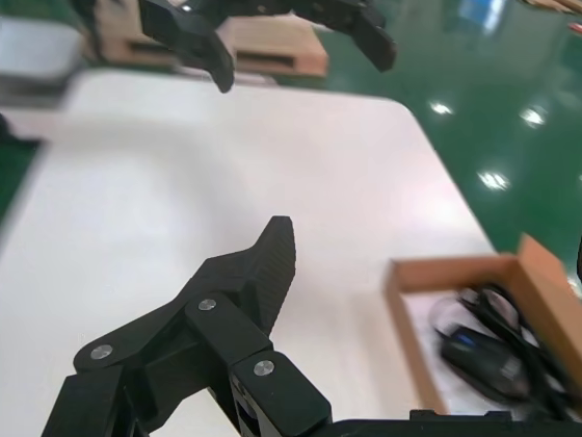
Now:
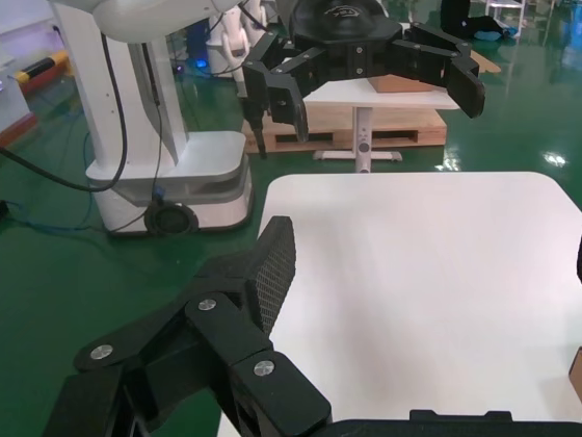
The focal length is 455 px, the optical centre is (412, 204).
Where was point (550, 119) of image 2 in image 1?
[435, 64]
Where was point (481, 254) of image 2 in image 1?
[319, 174]
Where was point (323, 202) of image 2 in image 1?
[147, 106]
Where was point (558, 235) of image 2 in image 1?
[402, 162]
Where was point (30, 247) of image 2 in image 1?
out of view
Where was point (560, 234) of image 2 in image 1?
[405, 161]
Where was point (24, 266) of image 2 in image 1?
out of view
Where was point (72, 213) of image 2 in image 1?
out of view
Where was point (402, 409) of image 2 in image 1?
hidden
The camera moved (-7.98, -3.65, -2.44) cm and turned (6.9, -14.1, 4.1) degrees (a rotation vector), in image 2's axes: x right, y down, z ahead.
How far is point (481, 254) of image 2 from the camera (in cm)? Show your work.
In image 1: (319, 174)
Lens distortion: small
Without the rotation = (319, 174) rotated by (-6.9, 14.1, -4.1) degrees = (432, 232)
Disparity in x = 432 − 481 = -49 px
Pixels from centre = 432 − 412 = 20 px
Depth = (focal length × move right − pixels from centre × move ahead) ÷ disparity = (455 × (-7.98) − 20 × (-2.44)) ÷ (-49) = (-3630.9 − (-48.8)) ÷ (-49) = -3582.1 ÷ (-49) = 73.1 cm
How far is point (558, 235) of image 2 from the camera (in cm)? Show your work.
In image 1: (402, 162)
Lens distortion: small
Without the rotation = (402, 162) rotated by (-6.9, 14.1, -4.1) degrees = (514, 214)
Disparity in x = 514 − 558 = -44 px
Pixels from centre = 514 − 412 = 102 px
Depth = (focal length × move right − pixels from centre × move ahead) ÷ disparity = (455 × (-7.98) − 102 × (-2.44)) ÷ (-44) = (-3630.9 − (-248.88)) ÷ (-44) = -3382.02 ÷ (-44) = 76.9 cm
